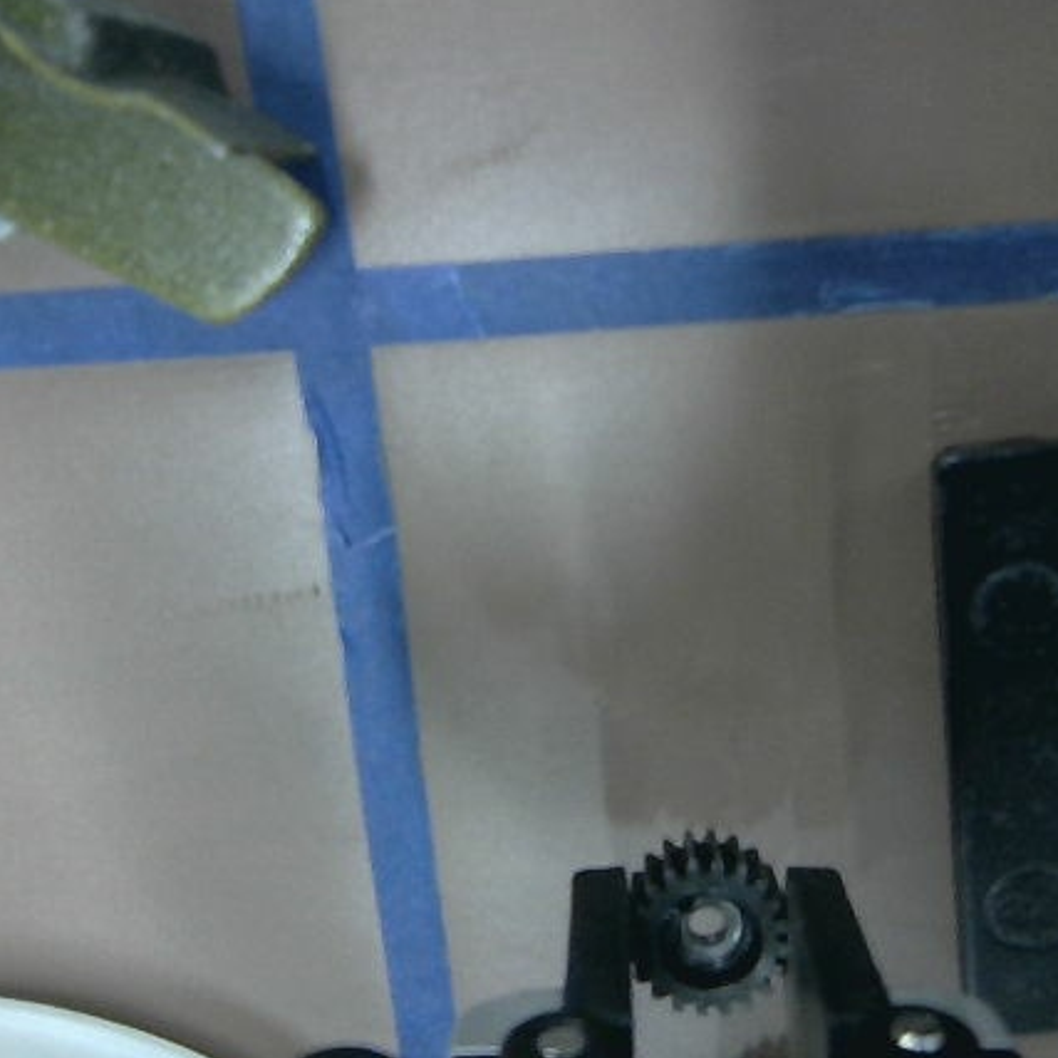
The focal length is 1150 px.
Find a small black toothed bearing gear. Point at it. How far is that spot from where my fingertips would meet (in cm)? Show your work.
Where the fingertips would meet: at (705, 939), depth ≈ 16.0 cm
Small black toothed bearing gear: at (712, 937), depth ≈ 15.1 cm
Ahead = object depth - fingertip depth = 15.1 - 16.0 = -0.9 cm
Right of the fingertips ≈ 0.0 cm
Down from the fingertips ≈ -0.3 cm
Straight-line distance = √(ahead² + right² + down²) = √((-0.9)² + 0.0² + (-0.3)²) = 0.9 cm
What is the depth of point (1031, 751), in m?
0.15
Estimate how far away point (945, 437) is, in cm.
15.3
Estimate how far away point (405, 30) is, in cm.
14.1
